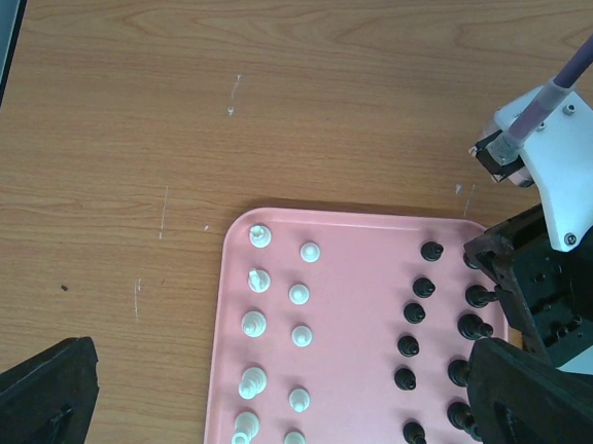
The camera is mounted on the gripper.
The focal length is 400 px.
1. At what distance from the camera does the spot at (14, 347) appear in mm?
326 mm
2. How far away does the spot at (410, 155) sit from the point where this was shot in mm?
343 mm
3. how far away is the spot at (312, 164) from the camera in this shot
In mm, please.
344 mm
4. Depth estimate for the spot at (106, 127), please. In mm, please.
358 mm
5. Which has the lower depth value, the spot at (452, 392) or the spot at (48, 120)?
the spot at (452, 392)
